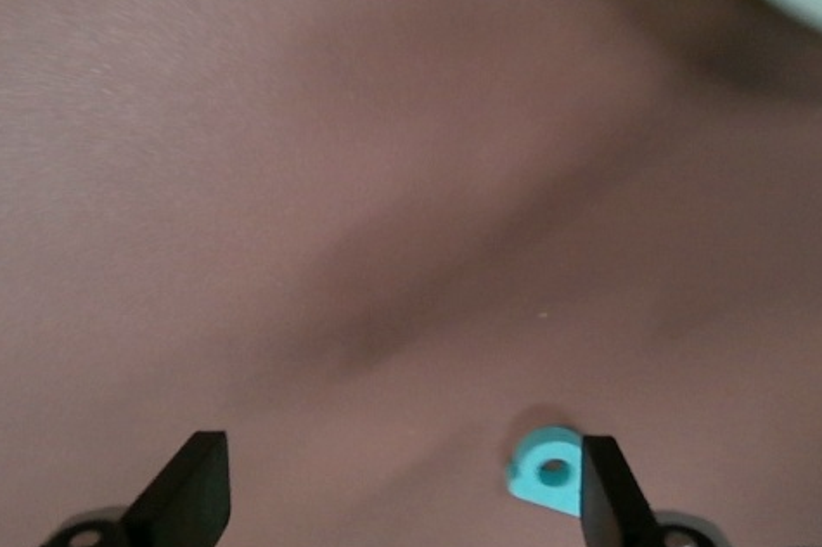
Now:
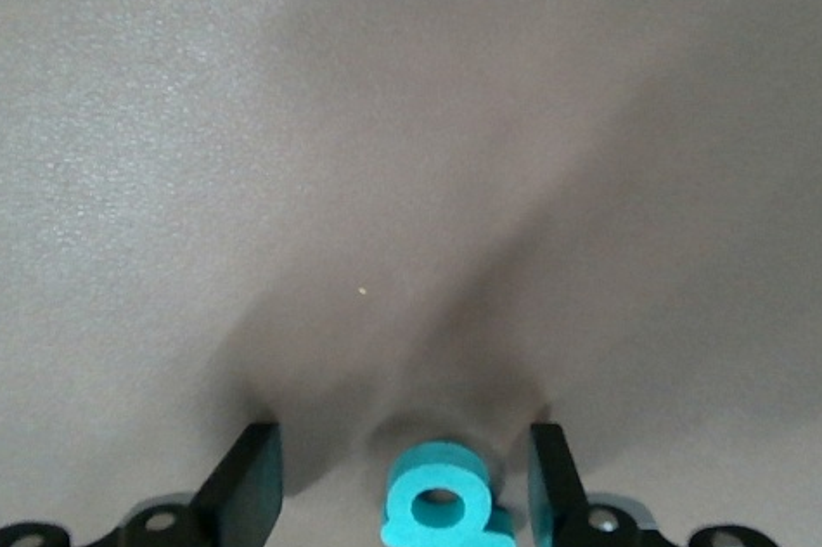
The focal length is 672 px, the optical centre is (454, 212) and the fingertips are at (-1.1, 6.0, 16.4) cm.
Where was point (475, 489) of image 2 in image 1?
[581, 462]
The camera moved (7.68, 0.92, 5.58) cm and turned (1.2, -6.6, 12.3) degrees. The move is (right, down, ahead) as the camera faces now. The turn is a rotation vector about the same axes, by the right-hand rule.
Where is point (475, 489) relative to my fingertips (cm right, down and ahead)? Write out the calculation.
Match in image 1: (581, 462)
Lens distortion: small
Corrected for the turn = (581, 462) rotated by (-1.2, 6.6, -12.3) degrees = (719, 444)
Disparity in x = 719 − 475 = 244 px
Pixels from centre = 719 − 454 = 265 px
Depth = (focal length × move right − pixels from centre × move ahead) / disparity = (672 × 7.68 − 265 × 5.58) / 244 = (5160.96 − 1478.7) / 244 = 3682.26 / 244 = 15.1 cm
Right of the camera = (x − centre x) × depth / focal length = (475 − 454) × 15.1 / 672 = 0.5 cm
Down from the camera = (y − centre y) × depth / focal length = (489 − 212) × 15.1 / 672 = 6.2 cm
From the fingertips = (right, down, depth) − fingertips = (0.5, 6.2, 15.1) − (-1.1, 6.0, 16.4) = (1.6, 0.2, -1.3) cm
Would the fingertips close on that exact spot? yes
